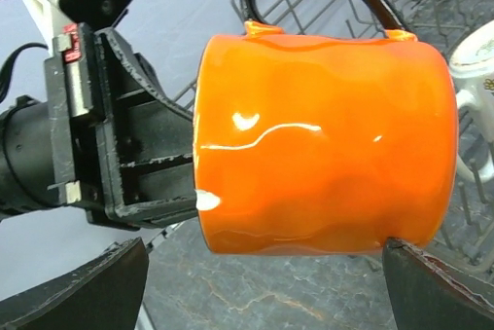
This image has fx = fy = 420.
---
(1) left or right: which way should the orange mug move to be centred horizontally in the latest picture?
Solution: left
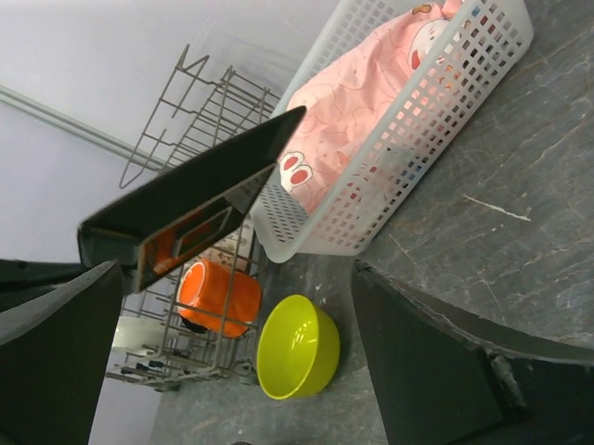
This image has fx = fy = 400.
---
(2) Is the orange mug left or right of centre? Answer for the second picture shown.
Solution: left
